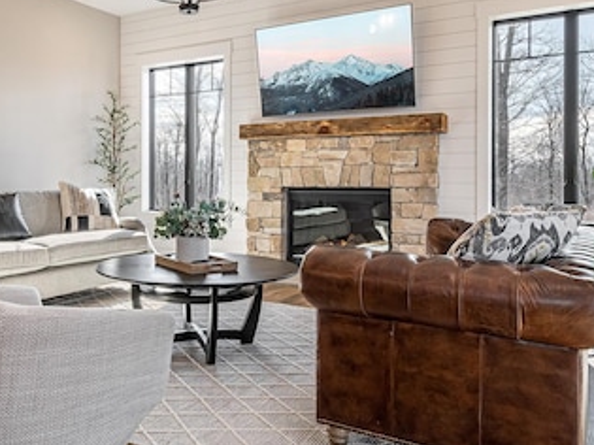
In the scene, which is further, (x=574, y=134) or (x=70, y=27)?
(x=70, y=27)

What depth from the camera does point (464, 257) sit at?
220cm

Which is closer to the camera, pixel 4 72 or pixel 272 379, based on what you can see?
pixel 272 379

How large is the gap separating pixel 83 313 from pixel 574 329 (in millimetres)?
1372

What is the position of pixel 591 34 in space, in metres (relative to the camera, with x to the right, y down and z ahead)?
(2.26, -1.47, 4.79)

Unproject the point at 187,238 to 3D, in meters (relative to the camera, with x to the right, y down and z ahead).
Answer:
(-0.66, 0.09, 3.54)

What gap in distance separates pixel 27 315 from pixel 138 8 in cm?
582

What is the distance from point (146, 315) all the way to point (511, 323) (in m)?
1.09

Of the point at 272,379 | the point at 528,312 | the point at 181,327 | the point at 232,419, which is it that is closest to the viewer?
the point at 528,312

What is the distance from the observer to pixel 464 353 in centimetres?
200

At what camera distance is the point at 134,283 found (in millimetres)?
3182

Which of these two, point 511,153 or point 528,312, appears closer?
point 528,312

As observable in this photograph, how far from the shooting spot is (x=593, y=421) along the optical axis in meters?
2.70

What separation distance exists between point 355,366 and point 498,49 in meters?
3.81

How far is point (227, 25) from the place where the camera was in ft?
20.2

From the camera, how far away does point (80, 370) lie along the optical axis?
161 cm

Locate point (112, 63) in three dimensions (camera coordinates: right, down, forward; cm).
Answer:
(-219, -189, 671)

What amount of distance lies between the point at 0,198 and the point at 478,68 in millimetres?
4069

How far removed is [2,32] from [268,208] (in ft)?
10.2

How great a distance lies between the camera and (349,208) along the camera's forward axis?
5.73 m

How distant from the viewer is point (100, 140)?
261 inches

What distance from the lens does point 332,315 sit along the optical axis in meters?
2.20

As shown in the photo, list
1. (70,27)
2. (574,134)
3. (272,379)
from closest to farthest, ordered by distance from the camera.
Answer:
(272,379) < (574,134) < (70,27)
